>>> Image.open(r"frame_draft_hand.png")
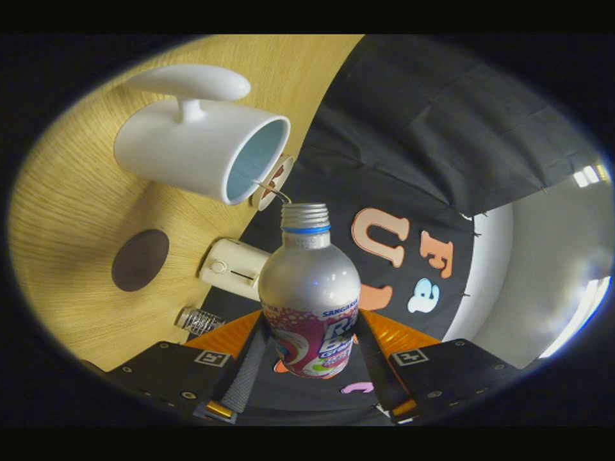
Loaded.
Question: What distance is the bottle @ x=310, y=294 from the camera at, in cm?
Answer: 10.2 centimetres.

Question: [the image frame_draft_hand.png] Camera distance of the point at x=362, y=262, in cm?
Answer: 85.9 centimetres.

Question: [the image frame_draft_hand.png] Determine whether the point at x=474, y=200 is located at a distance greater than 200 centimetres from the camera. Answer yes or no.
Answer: No.

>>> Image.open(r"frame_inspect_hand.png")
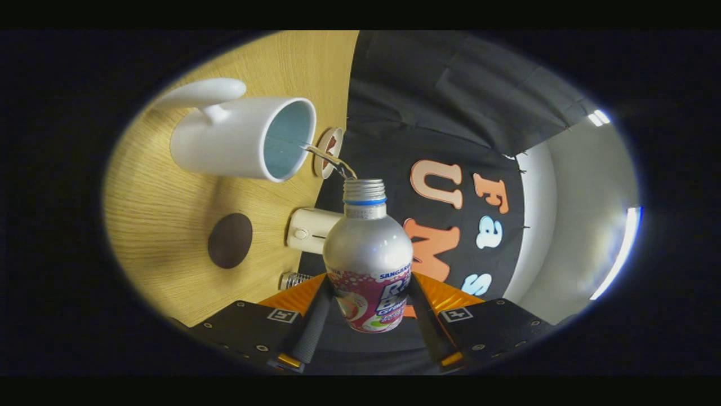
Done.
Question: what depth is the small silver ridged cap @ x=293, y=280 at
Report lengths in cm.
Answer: 51.9 centimetres.

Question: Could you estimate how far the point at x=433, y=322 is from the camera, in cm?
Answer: 7.4 centimetres.

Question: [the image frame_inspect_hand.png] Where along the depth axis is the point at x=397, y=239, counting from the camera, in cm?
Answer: 11.3 centimetres.

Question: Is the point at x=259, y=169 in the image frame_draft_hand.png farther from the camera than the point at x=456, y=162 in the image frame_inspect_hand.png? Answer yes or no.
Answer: No.

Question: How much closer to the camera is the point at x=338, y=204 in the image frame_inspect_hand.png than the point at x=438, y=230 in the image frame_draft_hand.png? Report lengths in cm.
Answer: 19.8 centimetres.

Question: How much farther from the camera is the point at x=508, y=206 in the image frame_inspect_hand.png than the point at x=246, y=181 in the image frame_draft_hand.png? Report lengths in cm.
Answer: 69.3 centimetres.

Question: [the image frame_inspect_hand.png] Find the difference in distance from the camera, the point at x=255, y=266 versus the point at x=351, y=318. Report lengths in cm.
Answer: 19.9 centimetres.

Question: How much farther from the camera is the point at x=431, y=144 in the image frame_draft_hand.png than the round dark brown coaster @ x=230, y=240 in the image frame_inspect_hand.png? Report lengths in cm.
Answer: 47.1 centimetres.

